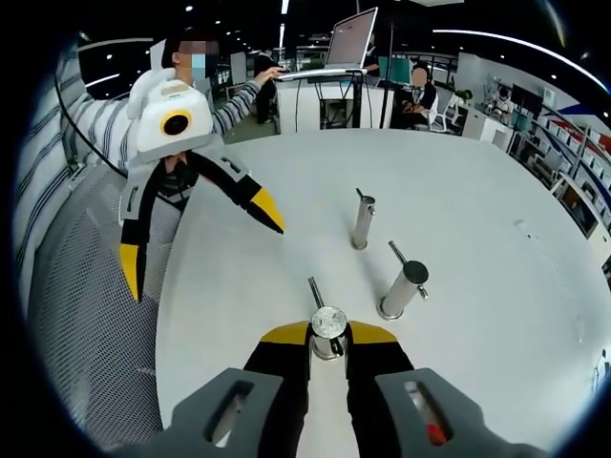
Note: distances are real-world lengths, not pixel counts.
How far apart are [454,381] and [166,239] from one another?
15.39 inches

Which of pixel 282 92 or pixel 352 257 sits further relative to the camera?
pixel 282 92

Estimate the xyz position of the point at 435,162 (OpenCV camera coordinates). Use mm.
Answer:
(268, -162, 386)

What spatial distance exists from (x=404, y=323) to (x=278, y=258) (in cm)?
14.3

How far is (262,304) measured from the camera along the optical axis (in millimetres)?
175

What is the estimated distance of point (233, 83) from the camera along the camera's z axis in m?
3.536

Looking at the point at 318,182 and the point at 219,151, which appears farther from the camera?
the point at 318,182

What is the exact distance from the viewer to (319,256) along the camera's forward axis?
0.214 m

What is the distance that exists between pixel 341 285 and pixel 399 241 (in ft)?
0.301

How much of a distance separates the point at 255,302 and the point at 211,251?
0.093 m

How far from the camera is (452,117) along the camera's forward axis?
2.448 meters

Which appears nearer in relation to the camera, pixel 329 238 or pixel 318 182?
pixel 329 238

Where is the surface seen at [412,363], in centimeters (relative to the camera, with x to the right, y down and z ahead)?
(8.0, 11.0, 13.2)

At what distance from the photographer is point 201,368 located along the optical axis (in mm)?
126

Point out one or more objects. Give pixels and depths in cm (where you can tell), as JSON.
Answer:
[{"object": "white counter", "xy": [477, 191], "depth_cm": 31.5}, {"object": "thick pin", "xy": [401, 291], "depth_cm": 13.0}, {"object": "slim pin", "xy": [363, 222], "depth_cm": 19.2}, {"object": "cotter pin", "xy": [313, 289]}]

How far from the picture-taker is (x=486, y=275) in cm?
18.5

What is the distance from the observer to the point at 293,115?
174.5 cm

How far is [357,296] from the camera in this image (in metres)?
0.181
